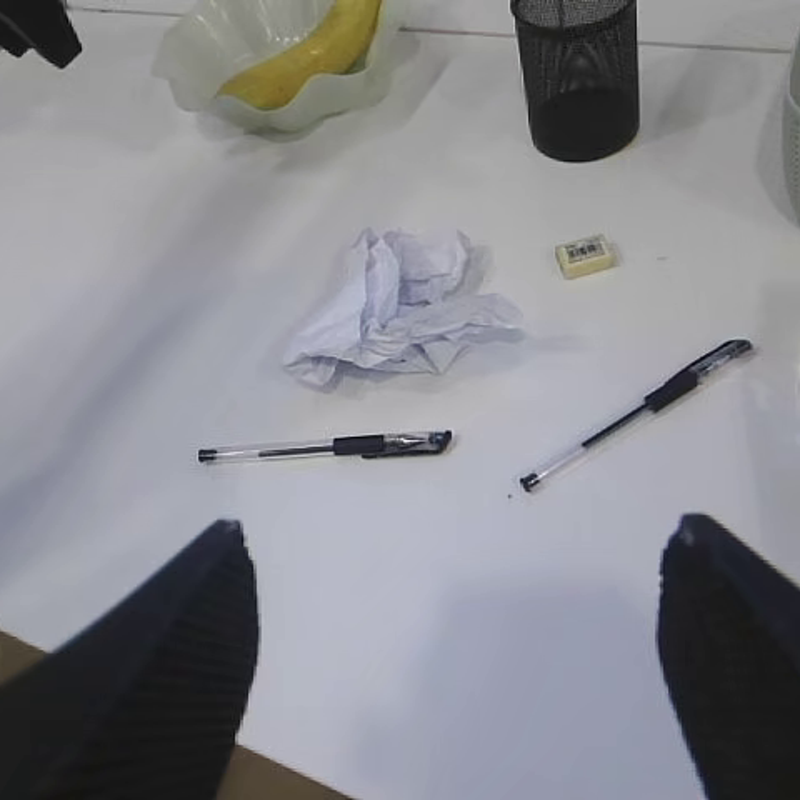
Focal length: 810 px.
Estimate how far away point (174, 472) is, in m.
0.488
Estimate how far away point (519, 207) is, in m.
0.575
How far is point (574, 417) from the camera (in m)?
0.457
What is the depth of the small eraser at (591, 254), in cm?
51.2
